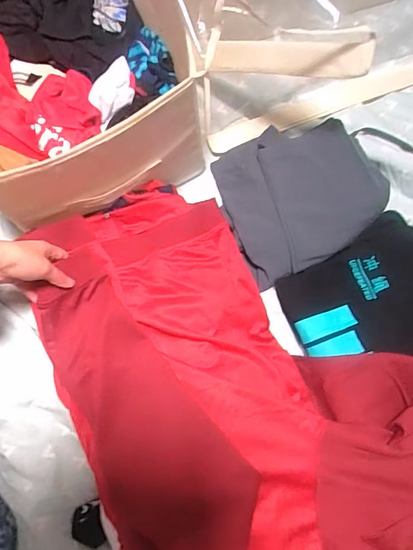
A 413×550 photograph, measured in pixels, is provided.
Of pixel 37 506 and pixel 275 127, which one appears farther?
pixel 275 127

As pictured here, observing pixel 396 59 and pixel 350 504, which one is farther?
pixel 396 59

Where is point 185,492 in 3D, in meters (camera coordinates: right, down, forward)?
(-0.027, 0.283, 0.525)

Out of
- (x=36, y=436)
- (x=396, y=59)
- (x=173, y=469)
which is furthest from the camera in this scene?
(x=396, y=59)

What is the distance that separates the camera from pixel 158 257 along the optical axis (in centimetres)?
61.2

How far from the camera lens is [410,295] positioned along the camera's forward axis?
0.62 m

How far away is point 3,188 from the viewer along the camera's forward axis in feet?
1.58

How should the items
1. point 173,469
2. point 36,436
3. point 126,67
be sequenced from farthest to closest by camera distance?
point 126,67 > point 36,436 > point 173,469

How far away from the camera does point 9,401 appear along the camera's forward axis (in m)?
0.60

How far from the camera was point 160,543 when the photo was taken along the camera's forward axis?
1.687 feet

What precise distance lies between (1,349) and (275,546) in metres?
0.48

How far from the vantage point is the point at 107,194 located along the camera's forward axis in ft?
1.90

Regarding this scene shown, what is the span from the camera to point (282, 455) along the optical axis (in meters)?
0.55

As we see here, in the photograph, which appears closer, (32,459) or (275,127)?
(32,459)

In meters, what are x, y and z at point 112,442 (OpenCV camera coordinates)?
(-0.130, 0.233, 0.560)

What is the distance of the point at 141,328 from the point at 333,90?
564 millimetres

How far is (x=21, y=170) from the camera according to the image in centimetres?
46.4

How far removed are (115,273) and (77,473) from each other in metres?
0.30

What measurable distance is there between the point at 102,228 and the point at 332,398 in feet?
1.42

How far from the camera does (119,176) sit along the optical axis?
55.8 centimetres

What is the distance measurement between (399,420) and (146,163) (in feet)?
1.66

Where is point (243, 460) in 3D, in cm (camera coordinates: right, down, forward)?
(4.9, 24.3, 53.0)

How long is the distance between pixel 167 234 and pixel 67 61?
402mm
